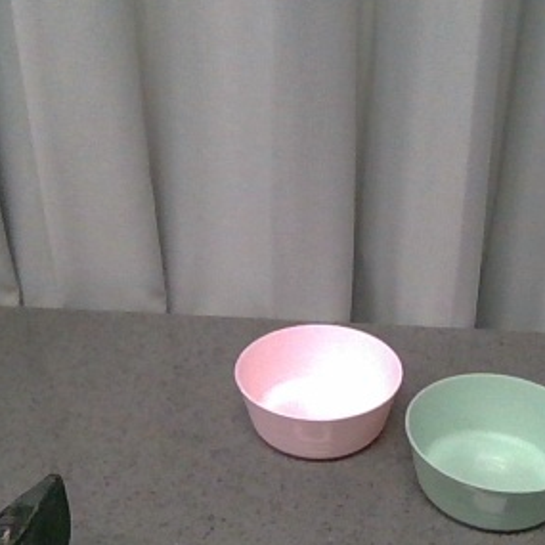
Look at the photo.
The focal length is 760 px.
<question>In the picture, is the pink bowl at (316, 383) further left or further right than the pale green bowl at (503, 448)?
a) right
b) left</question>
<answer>b) left</answer>
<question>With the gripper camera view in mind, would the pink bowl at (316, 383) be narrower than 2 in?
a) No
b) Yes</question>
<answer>a) No</answer>
